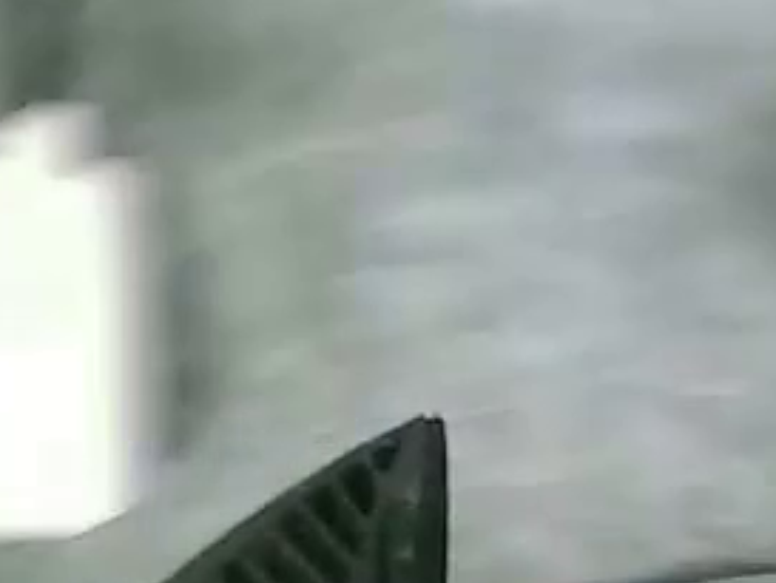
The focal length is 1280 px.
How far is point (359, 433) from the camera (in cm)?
19.9
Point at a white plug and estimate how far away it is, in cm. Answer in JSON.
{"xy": [29, 430], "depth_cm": 20.0}
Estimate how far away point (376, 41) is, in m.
0.191
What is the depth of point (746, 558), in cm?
20.0
